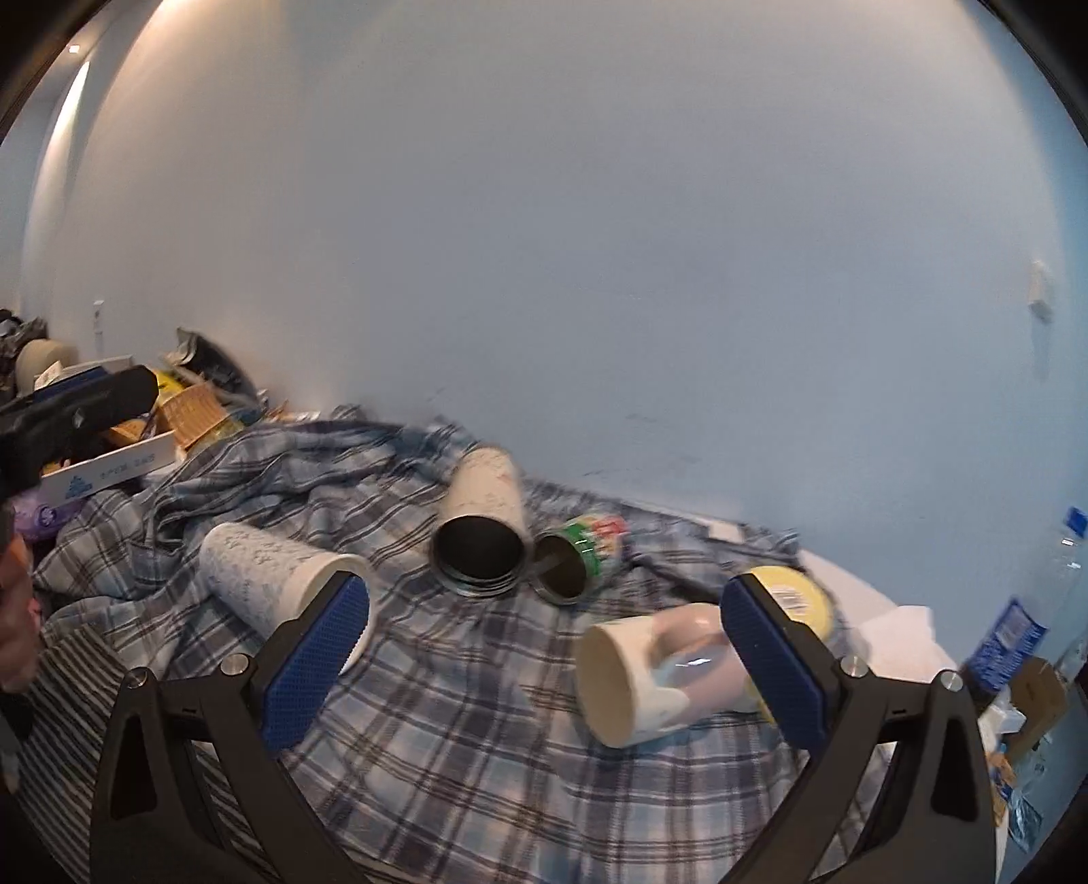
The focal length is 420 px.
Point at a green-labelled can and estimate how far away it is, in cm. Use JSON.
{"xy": [582, 558], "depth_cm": 32.5}
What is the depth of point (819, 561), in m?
0.467
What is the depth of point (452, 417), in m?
0.549
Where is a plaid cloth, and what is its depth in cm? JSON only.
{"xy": [436, 735], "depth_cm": 21.5}
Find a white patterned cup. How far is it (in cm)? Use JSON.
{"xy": [273, 582], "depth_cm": 21.0}
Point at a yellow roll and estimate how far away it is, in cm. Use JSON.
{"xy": [803, 599], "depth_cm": 24.9}
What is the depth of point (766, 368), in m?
0.449
